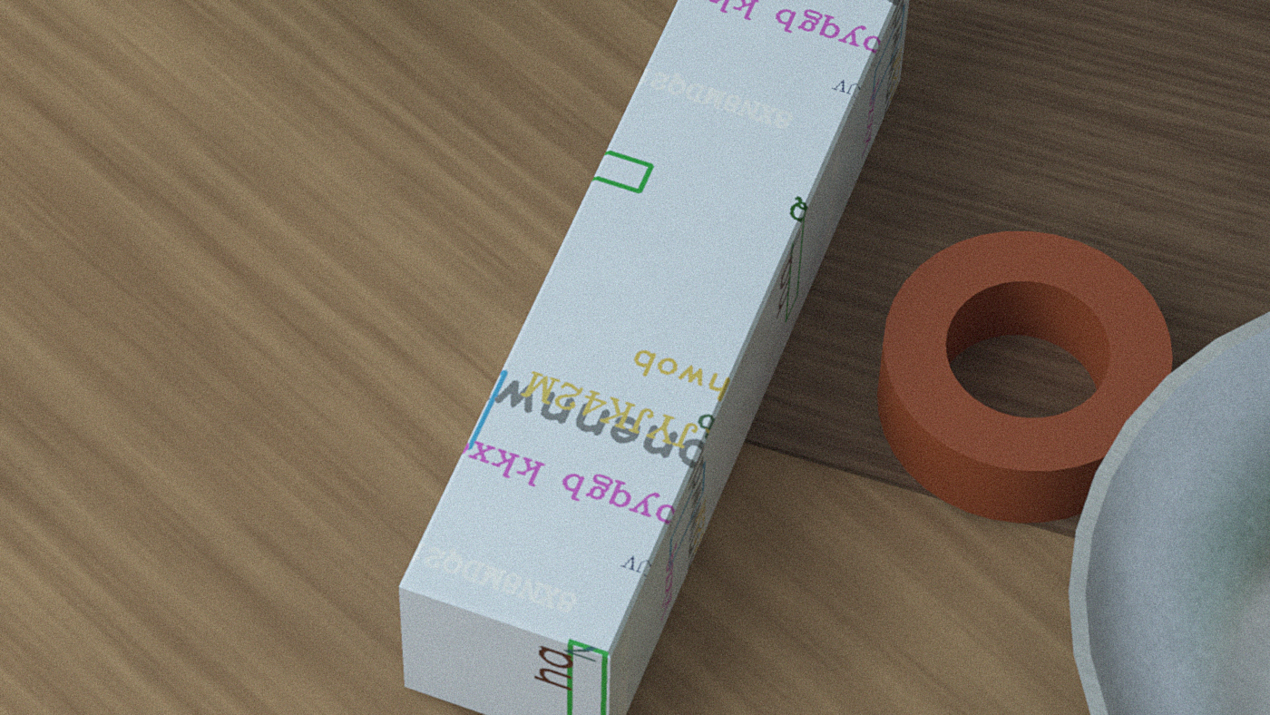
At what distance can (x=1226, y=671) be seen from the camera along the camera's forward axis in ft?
2.58

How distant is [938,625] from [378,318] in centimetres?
13.0

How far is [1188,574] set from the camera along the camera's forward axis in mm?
786

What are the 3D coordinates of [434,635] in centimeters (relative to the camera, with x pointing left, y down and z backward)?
(3.7, 5.1, -76.7)

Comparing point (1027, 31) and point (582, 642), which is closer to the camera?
point (582, 642)

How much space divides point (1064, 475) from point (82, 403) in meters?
0.19

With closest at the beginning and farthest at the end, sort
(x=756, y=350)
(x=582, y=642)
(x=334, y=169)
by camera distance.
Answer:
(x=582, y=642)
(x=756, y=350)
(x=334, y=169)

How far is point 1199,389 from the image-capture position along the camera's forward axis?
77.9 cm

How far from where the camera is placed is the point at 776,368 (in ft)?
2.72

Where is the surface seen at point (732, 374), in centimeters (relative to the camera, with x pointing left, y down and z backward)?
(-1.8, 0.3, -78.3)

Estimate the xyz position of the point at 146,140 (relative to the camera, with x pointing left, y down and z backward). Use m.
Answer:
(0.101, -0.045, -0.860)

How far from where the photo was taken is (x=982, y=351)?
83.3 centimetres

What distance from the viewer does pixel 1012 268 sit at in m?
0.82

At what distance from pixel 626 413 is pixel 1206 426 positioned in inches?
4.30

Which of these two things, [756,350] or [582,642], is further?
[756,350]

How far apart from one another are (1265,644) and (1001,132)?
13.1 cm

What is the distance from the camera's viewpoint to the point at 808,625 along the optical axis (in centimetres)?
79.9

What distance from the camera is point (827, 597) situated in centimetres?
80.3

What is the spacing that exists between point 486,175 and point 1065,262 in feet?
0.40

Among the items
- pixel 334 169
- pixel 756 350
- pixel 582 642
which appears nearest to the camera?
pixel 582 642

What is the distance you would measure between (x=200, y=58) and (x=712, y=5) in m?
0.11

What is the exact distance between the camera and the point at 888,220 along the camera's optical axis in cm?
85.0
